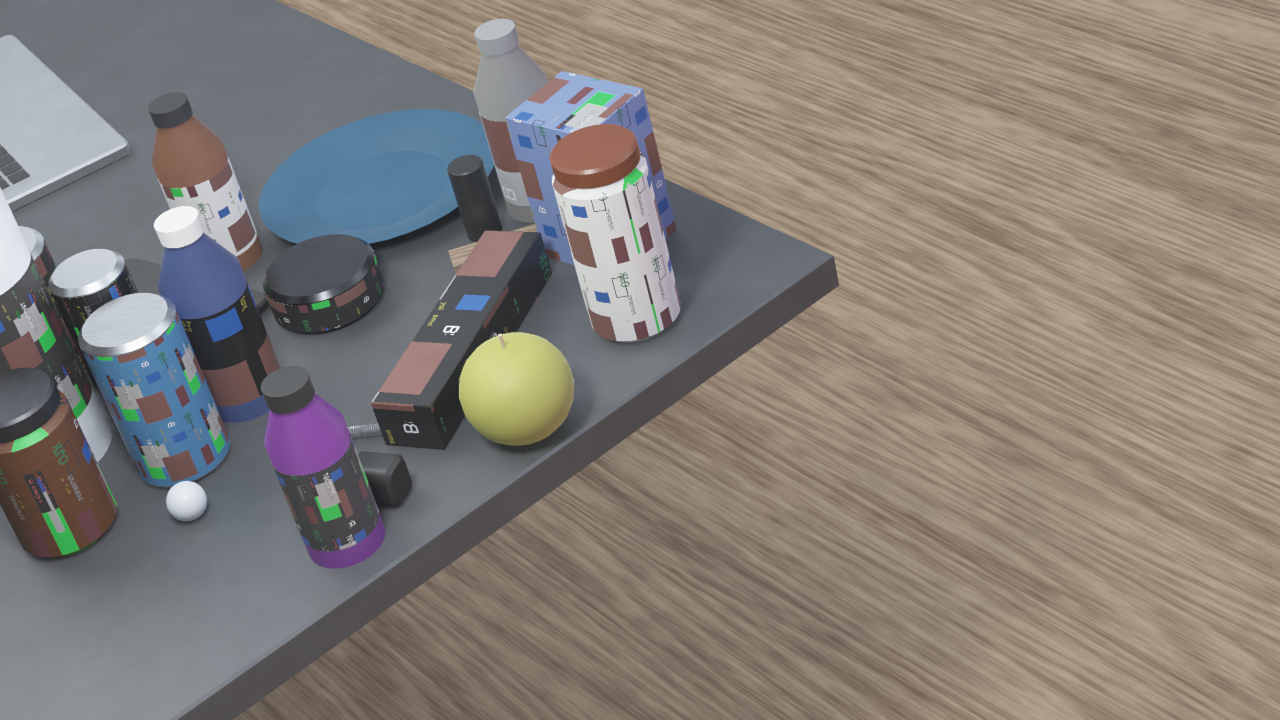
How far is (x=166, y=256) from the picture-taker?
4.724 feet

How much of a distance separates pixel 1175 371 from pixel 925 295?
0.332 meters

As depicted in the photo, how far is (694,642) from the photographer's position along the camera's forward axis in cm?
218.2

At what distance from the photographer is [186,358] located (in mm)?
1418

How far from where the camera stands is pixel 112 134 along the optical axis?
1855 millimetres

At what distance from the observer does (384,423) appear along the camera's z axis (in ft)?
4.697

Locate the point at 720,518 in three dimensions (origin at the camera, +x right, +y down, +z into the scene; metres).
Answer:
(0.087, 0.171, 2.323)

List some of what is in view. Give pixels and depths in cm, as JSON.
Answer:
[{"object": "plate", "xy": [372, 176], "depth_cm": 172.3}, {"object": "bottle", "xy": [319, 472], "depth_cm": 130.9}]

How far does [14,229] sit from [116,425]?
0.146 metres

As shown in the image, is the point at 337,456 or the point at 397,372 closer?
the point at 337,456

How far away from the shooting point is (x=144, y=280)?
1661 mm

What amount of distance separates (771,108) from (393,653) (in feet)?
3.489

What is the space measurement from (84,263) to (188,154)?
17.3 centimetres

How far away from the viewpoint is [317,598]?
4.387ft

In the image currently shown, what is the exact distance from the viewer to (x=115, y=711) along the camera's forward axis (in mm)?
1294

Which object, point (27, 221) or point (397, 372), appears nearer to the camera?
point (397, 372)

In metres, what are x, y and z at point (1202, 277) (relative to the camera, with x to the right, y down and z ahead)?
(0.649, -0.095, 2.480)

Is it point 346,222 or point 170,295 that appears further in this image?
point 346,222
